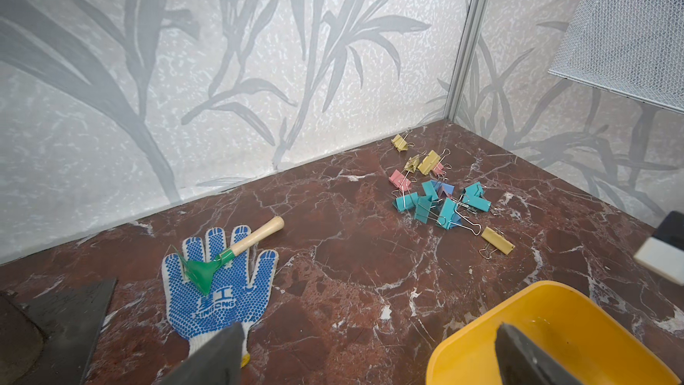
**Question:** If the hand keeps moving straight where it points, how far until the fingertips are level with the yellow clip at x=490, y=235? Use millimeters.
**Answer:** about 324 millimeters

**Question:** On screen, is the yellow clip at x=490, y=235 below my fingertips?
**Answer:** no

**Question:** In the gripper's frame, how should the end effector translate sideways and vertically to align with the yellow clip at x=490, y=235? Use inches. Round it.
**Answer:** 9 inches to the right / 7 inches down

